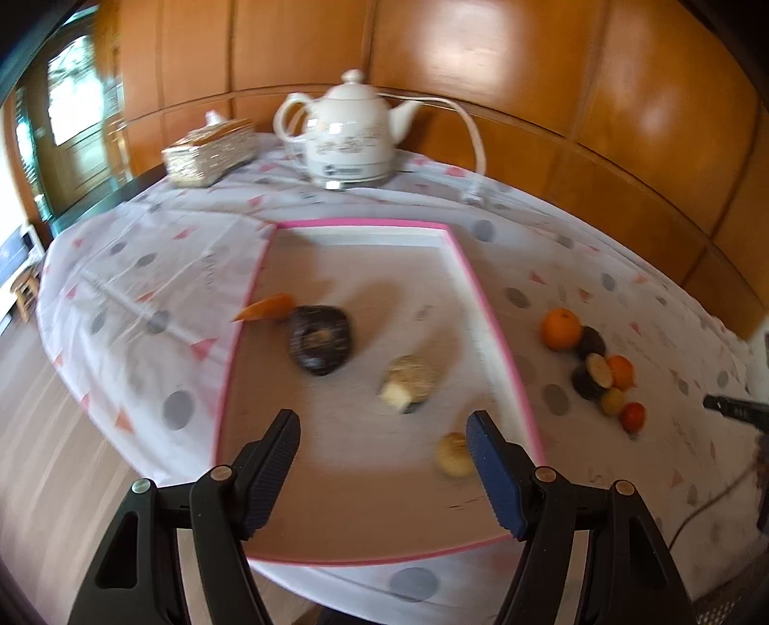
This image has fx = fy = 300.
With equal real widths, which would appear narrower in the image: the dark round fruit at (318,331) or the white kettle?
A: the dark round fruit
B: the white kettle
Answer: B
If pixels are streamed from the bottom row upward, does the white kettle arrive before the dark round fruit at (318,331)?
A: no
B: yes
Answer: A
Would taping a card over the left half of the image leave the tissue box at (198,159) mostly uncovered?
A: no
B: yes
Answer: A
